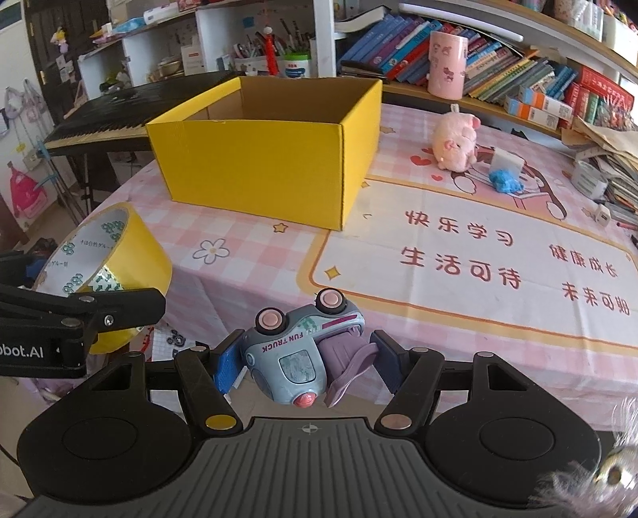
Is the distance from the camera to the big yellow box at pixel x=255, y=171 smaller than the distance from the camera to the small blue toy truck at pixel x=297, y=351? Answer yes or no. No
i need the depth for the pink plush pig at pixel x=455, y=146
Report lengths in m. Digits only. 0.352
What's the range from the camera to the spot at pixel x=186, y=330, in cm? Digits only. 40.6
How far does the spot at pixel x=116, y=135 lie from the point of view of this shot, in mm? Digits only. 595
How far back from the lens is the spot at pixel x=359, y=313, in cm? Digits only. 12.2
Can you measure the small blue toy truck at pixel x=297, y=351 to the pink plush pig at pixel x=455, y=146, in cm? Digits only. 37.4
